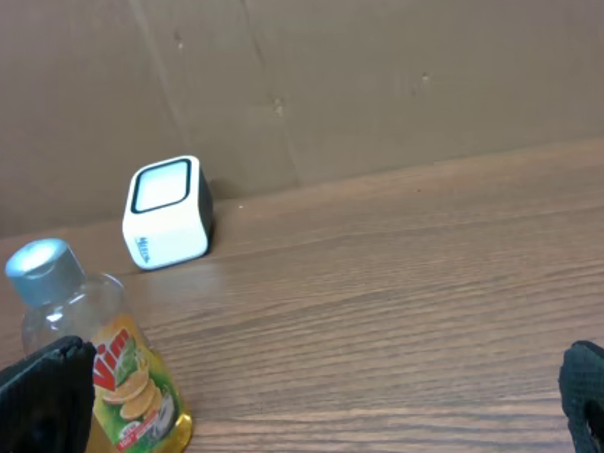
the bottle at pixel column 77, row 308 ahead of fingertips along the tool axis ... 134mm
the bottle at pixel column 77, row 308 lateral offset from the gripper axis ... left by 145mm
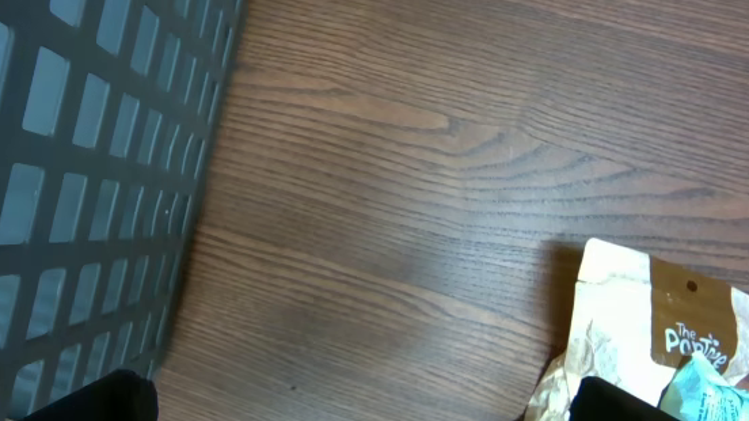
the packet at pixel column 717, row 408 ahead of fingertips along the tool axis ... 102mm
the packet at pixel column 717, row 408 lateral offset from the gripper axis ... right by 195mm
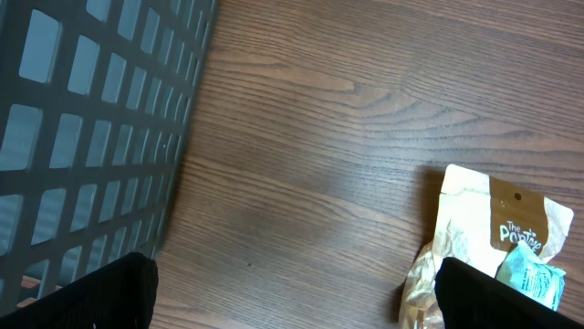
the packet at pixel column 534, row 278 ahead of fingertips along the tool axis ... 102mm
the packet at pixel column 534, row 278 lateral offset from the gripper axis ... right by 195mm
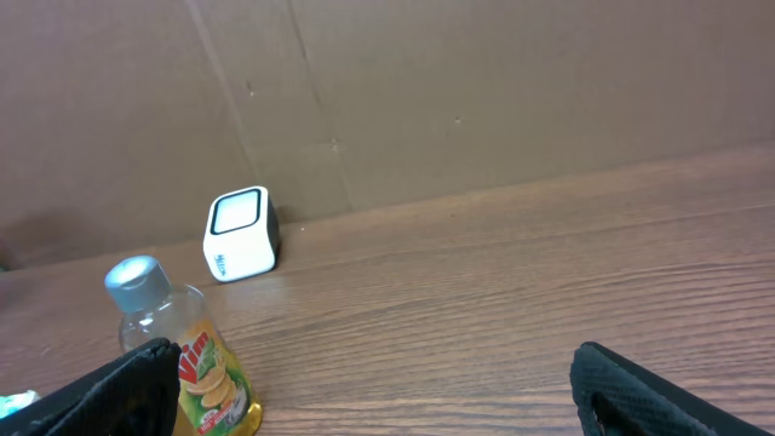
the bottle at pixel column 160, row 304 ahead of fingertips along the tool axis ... 135mm
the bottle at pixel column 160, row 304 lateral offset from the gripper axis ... left by 147mm
